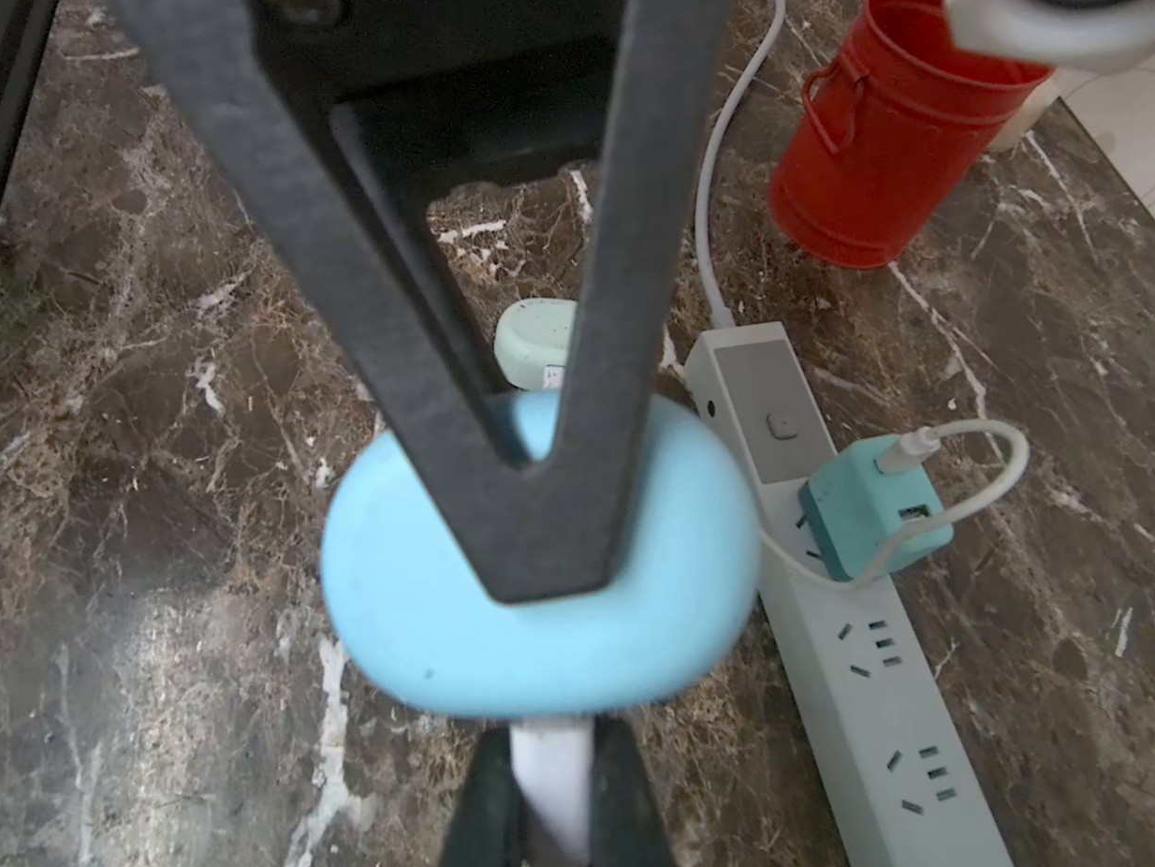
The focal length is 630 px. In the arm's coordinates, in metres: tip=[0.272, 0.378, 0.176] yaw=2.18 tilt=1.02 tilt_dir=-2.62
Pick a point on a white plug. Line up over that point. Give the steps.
White plug: pixel (553, 801)
Where the gripper would land: (558, 758)
Offset right in the picture ~ -0.003 m
Offset up in the picture ~ -0.005 m
Picture right, in the arm's axes = (cos(yaw), sin(yaw)) = (cos(2.18), sin(2.18)) = (-0.572, 0.820)
Picture up, in the arm's axes = (-sin(yaw), cos(yaw)) = (-0.820, -0.572)
Move = offset right * picture right + offset up * picture up = -0.003 * (-0.572, 0.820) + (-0.005) * (-0.820, -0.572) = (0.006, 0.000) m
New position = tip + move = (0.272, 0.378) + (0.006, 0.000) = (0.278, 0.378) m
Length of the move = sqrt(0.006**2 + 0.000**2) = 0.006 m
Lined up already (within 0.02 m)? 0.006 < 0.02, so yes
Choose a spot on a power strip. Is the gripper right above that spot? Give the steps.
Power strip: pixel (893, 668)
Where the gripper would land: (558, 758)
Offset right in the picture ~ 0.147 m
Offset up in the picture ~ 0.038 m
Picture right, in the arm's axes = (cos(yaw), sin(yaw)) = (cos(2.18), sin(2.18)) = (-0.572, 0.820)
Picture up, in the arm's axes = (-sin(yaw), cos(yaw)) = (-0.820, -0.572)
Move = offset right * picture right + offset up * picture up = 0.147 * (-0.572, 0.820) + 0.038 * (-0.820, -0.572) = (-0.115, 0.099) m
New position = tip + move = (0.272, 0.378) + (-0.115, 0.099) = (0.157, 0.477) m
Length of the move = sqrt((-0.115)**2 + 0.099**2) = 0.152 m
Lined up (within 0.02 m)? 0.152 >= 0.02, so no
